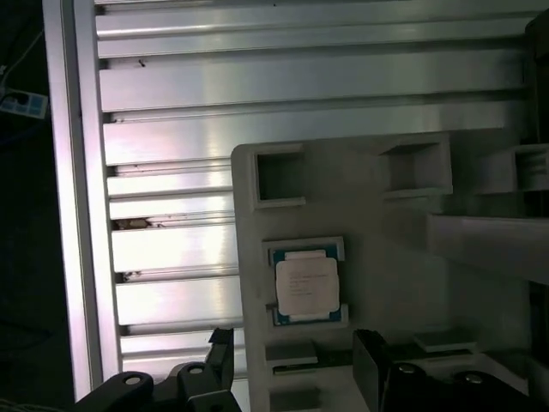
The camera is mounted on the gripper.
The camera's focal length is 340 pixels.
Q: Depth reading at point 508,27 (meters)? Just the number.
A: 0.255
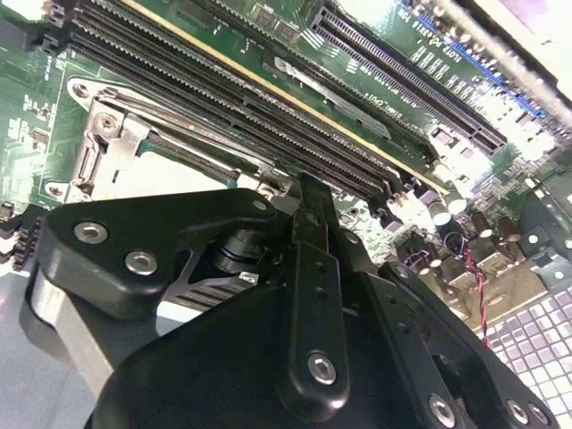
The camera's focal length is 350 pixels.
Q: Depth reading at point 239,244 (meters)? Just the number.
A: 0.108
